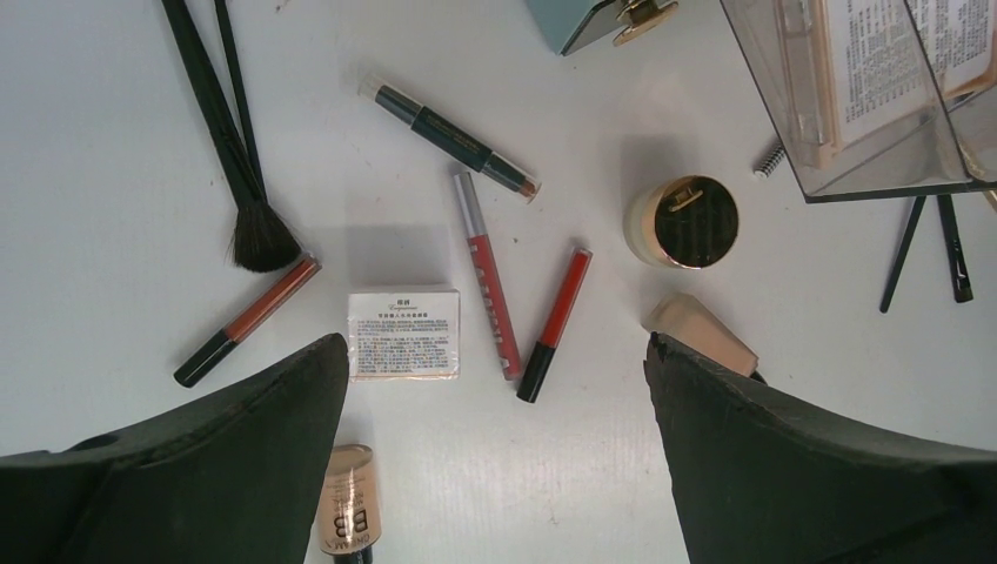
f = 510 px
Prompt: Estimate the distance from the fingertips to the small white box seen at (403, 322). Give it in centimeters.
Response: About 12 cm.

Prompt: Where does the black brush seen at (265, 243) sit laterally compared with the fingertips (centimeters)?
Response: For the black brush seen at (265, 243): 13 cm to the left.

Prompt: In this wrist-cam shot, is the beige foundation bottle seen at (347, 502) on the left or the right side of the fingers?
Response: From what I can see, left.

